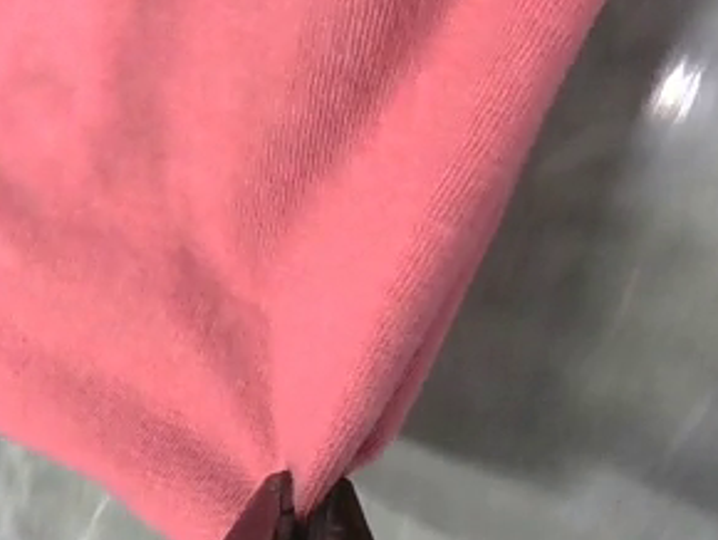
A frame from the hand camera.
depth order point (x=387, y=323) vs point (x=573, y=367) - farther: Point (x=573, y=367)
depth at point (x=600, y=55): 13.5 cm
camera range to point (x=367, y=320): 12.6 cm
direct distance point (x=600, y=55)–point (x=387, y=323): 4.7 cm
depth reading for point (x=706, y=303): 13.9 cm
straight-line distance point (x=191, y=513) to point (x=617, y=494): 7.0 cm
Distance (point (x=706, y=303), point (x=573, y=367)): 2.4 cm
point (x=191, y=513) distance from lens: 15.4 cm
